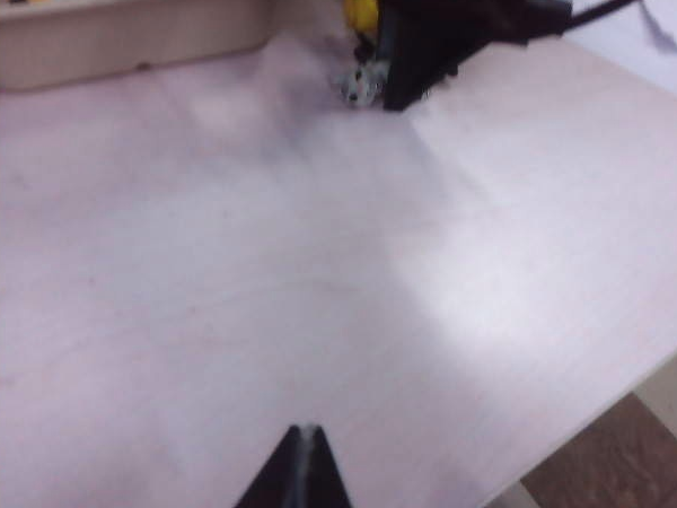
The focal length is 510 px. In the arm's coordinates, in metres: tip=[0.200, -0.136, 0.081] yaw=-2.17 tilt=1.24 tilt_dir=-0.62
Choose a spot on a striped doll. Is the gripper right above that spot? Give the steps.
Striped doll: at (362, 82)
Going straight down, the gripper lands: below the picture
Offset right in the picture ≈ 0.011 m
Offset up in the picture ≈ 0.187 m
Picture right, in the arm's axes = (cos(yaw), sin(yaw)) = (cos(-2.17), sin(-2.17)) = (-0.564, -0.826)
Picture up, in the arm's axes = (-sin(yaw), cos(yaw)) = (0.826, -0.564)
Move = offset right × picture right + offset up × picture up = 0.011 × (-0.564, -0.826) + 0.187 × (0.826, -0.564) = (0.148, -0.115) m
New position = tip + move = (0.200, -0.136) + (0.148, -0.115) = (0.348, -0.251) m
Length of the move = √(0.148² + (-0.115)²) = 0.187 m
Lined up (within 0.02 m)? 0.187 ≥ 0.02, so no
